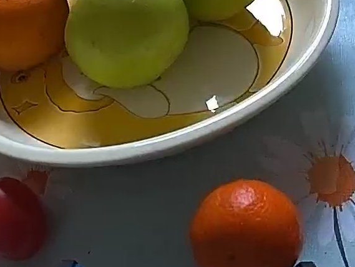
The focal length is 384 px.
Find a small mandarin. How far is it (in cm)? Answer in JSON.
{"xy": [244, 235], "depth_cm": 11.0}
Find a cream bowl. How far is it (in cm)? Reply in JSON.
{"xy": [302, 52], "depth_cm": 13.6}
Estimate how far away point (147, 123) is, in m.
0.162
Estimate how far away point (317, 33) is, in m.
0.138
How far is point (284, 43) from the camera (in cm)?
17.1
